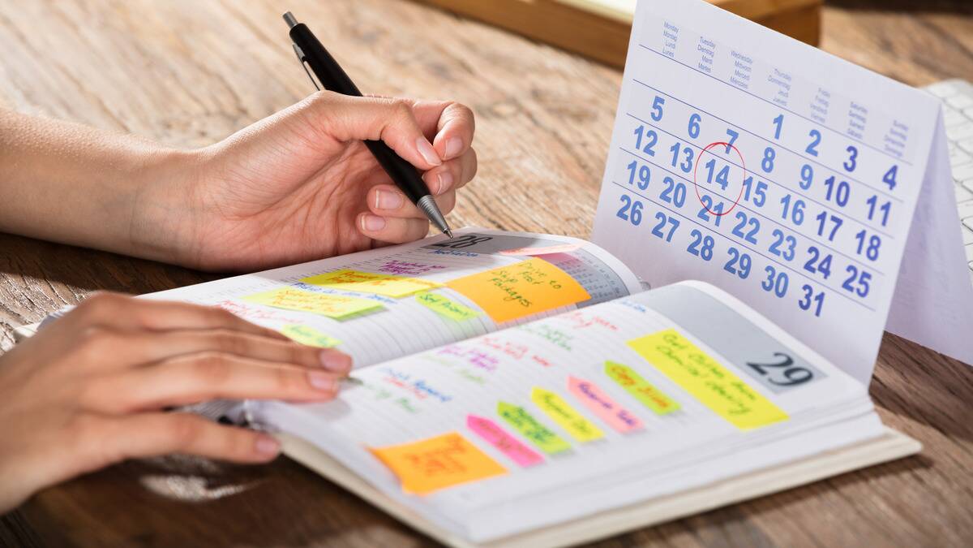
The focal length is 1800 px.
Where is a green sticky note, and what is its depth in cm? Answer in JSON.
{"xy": [640, 388], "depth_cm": 58.2}
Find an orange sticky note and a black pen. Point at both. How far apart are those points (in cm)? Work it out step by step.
Orange sticky note: pixel (520, 290), depth: about 65.1 cm
Black pen: pixel (378, 148), depth: about 72.9 cm
Difference across the image: about 8.0 cm
Depth difference = 72.9 - 65.1 = 7.8 cm
Total distance = sqrt(difference across the image^2 + depth difference^2) = sqrt(8.0^2 + 7.8^2) = 11.2 cm
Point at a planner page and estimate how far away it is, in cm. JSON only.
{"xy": [583, 410], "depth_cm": 57.0}
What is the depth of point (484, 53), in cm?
97.7
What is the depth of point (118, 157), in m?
0.743
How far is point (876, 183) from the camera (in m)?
0.614
